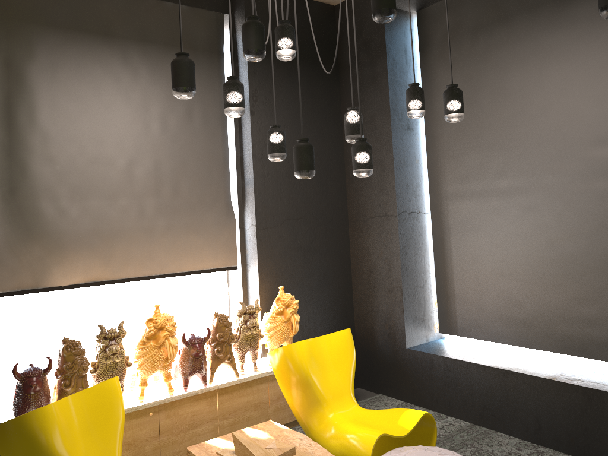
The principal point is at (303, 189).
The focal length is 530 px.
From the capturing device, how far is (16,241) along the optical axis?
12.4ft

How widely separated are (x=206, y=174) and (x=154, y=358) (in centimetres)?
171

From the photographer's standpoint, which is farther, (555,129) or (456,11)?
(456,11)

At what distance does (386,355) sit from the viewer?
4971 millimetres

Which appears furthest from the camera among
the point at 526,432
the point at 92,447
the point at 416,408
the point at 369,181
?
the point at 369,181

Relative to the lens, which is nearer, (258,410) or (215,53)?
(258,410)

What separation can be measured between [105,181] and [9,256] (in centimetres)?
87

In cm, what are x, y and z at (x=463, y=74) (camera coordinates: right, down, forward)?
(144, -104, 475)

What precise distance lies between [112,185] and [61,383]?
5.06 ft

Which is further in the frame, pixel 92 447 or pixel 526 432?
pixel 526 432

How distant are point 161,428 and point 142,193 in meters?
1.81

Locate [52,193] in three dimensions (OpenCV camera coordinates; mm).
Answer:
(-1876, 25, 3918)

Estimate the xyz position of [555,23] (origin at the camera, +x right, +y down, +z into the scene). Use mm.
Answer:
(1949, -1291, 4071)

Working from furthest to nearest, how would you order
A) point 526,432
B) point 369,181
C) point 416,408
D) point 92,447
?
point 369,181 > point 416,408 > point 526,432 > point 92,447

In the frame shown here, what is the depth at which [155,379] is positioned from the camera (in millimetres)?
3984

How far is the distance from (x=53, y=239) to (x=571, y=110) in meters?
4.00

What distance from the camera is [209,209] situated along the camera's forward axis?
4694mm

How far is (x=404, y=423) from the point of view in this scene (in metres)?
3.36

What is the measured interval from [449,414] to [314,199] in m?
2.23

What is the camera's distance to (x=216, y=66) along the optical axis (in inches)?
191

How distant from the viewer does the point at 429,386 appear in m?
4.56

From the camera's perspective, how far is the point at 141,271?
4290mm

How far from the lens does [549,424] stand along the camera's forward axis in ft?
12.2
